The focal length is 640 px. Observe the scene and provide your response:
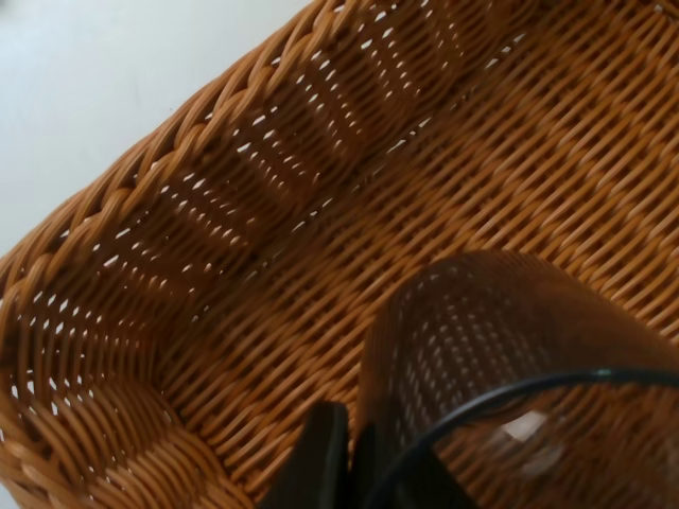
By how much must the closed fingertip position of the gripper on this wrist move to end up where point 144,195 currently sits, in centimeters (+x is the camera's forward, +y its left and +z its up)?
(4.4, 5.4, 4.7)

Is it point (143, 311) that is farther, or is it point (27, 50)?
point (27, 50)

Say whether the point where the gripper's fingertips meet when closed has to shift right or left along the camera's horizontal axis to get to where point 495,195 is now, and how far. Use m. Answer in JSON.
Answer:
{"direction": "right", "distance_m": 0.052}

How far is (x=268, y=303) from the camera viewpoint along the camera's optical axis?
0.221 m

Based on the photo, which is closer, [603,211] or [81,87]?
[603,211]

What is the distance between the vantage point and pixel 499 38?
22.8 cm

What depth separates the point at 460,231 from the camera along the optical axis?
225 mm

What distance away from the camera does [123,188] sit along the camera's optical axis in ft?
0.534

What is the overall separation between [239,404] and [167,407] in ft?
0.077

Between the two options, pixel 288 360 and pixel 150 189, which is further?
pixel 288 360

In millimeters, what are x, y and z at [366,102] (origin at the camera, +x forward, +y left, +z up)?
(201, -9, 49)

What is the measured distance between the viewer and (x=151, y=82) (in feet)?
0.805

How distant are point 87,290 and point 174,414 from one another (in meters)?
0.060

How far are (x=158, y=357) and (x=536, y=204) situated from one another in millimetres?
142

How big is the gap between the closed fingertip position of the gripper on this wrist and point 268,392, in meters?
0.104

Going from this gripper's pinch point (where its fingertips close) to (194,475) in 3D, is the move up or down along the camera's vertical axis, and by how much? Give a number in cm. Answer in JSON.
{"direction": "down", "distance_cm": 3.6}

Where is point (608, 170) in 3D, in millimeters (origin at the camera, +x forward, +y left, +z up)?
(227, -96, 31)

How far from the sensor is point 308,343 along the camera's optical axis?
0.220 meters

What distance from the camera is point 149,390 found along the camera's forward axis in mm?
214

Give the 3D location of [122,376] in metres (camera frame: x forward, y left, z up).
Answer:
(0.204, 0.068, -0.037)

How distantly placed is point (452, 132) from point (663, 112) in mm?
75

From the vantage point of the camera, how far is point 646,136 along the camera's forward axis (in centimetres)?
22.9

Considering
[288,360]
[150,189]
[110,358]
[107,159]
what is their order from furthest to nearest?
[107,159], [288,360], [110,358], [150,189]

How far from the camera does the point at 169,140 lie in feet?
0.539

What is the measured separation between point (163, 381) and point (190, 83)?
0.368ft

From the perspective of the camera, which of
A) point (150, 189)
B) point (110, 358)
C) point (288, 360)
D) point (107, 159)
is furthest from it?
point (107, 159)

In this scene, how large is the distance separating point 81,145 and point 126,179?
0.093m
